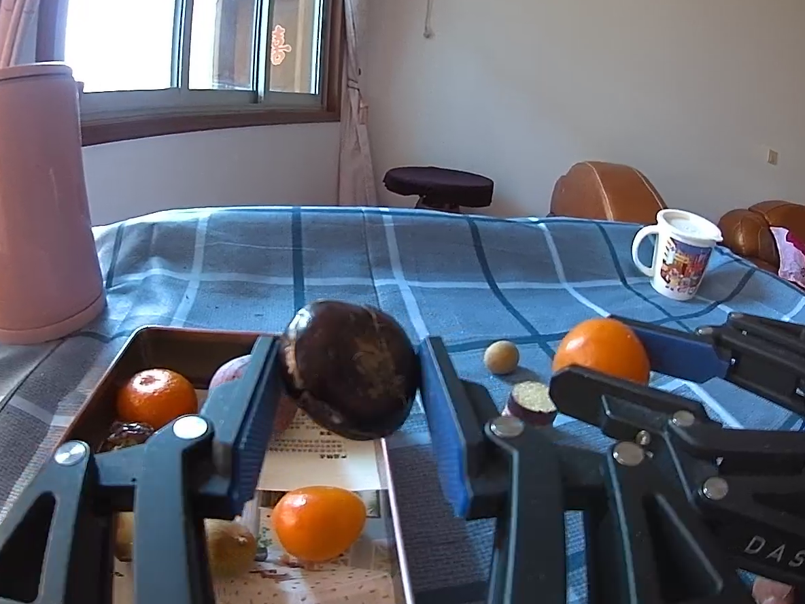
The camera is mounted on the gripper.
dist the reddish round fruit at <600, 343> to the dark brown oval fruit at <351, 368>, in centimetres? Return JSON.
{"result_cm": 8.6}
Please tell me the depth of the dark brown oval fruit at <351, 368> as seen from the camera. Report lengths in centimetres. Return JSON.
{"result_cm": 10.5}
How wide does the hand have to open to take the dark brown oval fruit at <351, 368>, in centimetres? Return JSON.
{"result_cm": 3.8}
